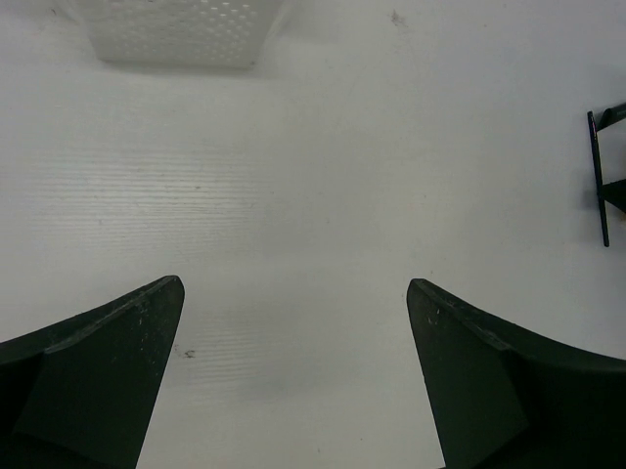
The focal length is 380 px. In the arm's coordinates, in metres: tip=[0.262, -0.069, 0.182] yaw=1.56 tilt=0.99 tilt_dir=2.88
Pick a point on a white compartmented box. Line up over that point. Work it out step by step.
White compartmented box: pixel (220, 33)
Spot straight below the gripper: (228, 272)
Gap right in the picture: about -0.018 m
Gap up in the picture: about 0.163 m
Picture right, in the arm's axes = (cos(yaw), sin(yaw)) = (cos(1.56), sin(1.56)) = (0.011, 1.000)
Picture up, in the arm's axes = (-sin(yaw), cos(yaw)) = (-1.000, 0.011)
Move = gap right * picture right + gap up * picture up = -0.018 * (0.011, 1.000) + 0.163 * (-1.000, 0.011) = (-0.163, -0.016) m
Target = tip + move = (0.262, -0.069) + (-0.163, -0.016) = (0.099, -0.085) m
Distance to move = sqrt((-0.163)^2 + (-0.016)^2) = 0.164 m
Lined up to begin with (within 0.02 m)? 0.164 >= 0.02, so no
